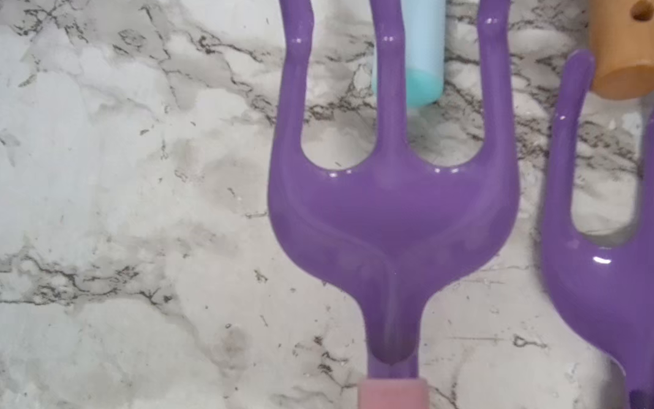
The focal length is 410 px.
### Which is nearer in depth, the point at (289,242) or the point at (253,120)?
the point at (289,242)

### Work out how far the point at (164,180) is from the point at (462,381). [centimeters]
~14.1 centimetres

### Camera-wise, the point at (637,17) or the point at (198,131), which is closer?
the point at (637,17)

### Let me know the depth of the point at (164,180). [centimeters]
~18.5 centimetres

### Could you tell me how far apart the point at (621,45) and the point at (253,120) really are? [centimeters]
~13.2 centimetres

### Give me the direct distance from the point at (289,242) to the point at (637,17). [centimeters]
~12.1 centimetres

